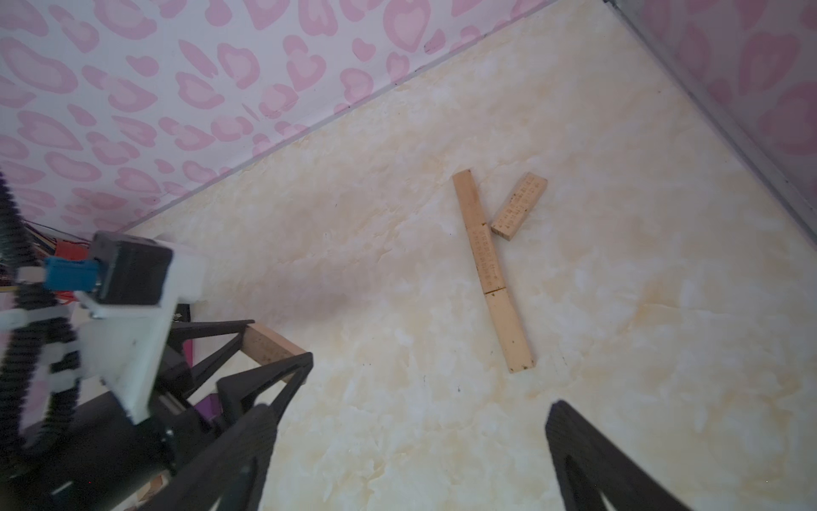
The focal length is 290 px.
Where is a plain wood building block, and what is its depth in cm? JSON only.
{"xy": [532, 185], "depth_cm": 32.8}
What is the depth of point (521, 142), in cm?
36.7
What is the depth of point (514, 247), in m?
0.327
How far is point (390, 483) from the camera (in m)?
0.293
